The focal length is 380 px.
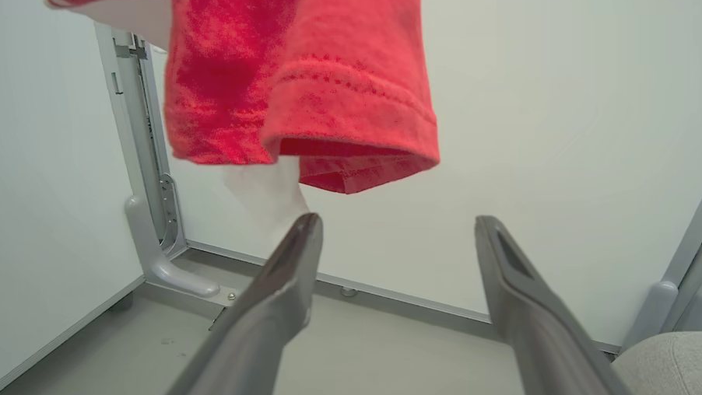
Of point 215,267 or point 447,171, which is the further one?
point 215,267

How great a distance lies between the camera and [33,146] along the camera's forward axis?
0.56 meters

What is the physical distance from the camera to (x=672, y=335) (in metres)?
0.37

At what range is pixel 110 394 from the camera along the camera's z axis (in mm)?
657

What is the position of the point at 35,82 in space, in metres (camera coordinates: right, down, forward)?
(-0.428, -0.157, 0.539)

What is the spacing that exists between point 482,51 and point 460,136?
13.2 cm

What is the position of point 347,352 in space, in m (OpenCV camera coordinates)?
(-0.005, 0.299, 0.741)

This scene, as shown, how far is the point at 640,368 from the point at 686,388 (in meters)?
0.05

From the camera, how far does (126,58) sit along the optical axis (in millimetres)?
695

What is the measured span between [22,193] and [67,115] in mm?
127

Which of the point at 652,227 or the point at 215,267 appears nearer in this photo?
the point at 652,227

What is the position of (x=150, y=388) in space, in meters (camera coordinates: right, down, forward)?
(-0.338, 0.324, 0.669)

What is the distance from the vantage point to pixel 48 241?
0.60 m

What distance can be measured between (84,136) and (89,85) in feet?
0.26

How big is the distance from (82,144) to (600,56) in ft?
2.56

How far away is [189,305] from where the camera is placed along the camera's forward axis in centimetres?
84.2

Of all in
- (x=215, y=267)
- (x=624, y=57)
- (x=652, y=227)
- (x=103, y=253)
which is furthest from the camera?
(x=215, y=267)

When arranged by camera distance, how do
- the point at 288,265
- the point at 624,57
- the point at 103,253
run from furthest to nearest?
the point at 103,253
the point at 624,57
the point at 288,265

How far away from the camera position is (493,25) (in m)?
0.52

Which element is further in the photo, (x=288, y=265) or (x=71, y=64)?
(x=71, y=64)

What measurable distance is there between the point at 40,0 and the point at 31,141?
7.47 inches

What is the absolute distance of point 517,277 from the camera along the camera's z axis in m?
0.08

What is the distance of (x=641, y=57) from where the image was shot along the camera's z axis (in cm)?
47.6
